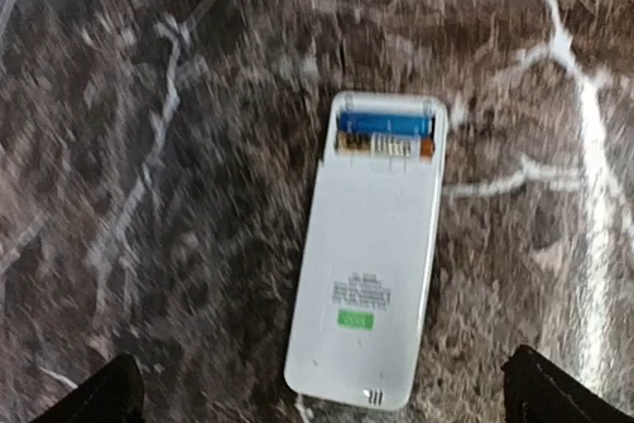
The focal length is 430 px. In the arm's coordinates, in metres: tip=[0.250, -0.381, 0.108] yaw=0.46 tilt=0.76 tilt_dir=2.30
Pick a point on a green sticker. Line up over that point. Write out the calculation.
Green sticker: pixel (352, 320)
Where the gripper would land: (372, 341)
Gap right in the picture ≈ -0.009 m
Gap up in the picture ≈ 0.009 m
Picture right, in the arm's axes = (cos(yaw), sin(yaw)) = (cos(0.46), sin(0.46)) = (0.896, 0.444)
Picture up, in the arm's axes = (-sin(yaw), cos(yaw)) = (-0.444, 0.896)
Move = gap right × picture right + gap up × picture up = -0.009 × (0.896, 0.444) + 0.009 × (-0.444, 0.896) = (-0.012, 0.004) m
Goal = tip + move = (0.250, -0.381) + (-0.012, 0.004) = (0.238, -0.377) m
Length of the move = √((-0.012)² + 0.004²) = 0.013 m
Lined up before moving (within 0.02 m)? 0.013 < 0.02, so yes
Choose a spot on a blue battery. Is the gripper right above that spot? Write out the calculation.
Blue battery: pixel (349, 121)
Where the gripper would land: (372, 341)
Gap right in the picture ≈ -0.008 m
Gap up in the picture ≈ 0.097 m
Picture right, in the arm's axes = (cos(yaw), sin(yaw)) = (cos(0.46), sin(0.46)) = (0.896, 0.444)
Picture up, in the arm's axes = (-sin(yaw), cos(yaw)) = (-0.444, 0.896)
Move = gap right × picture right + gap up × picture up = -0.008 × (0.896, 0.444) + 0.097 × (-0.444, 0.896) = (-0.050, 0.083) m
Goal = tip + move = (0.250, -0.381) + (-0.050, 0.083) = (0.200, -0.298) m
Length of the move = √((-0.050)² + 0.083²) = 0.097 m
Lined up (within 0.02 m)? 0.097 ≥ 0.02, so no
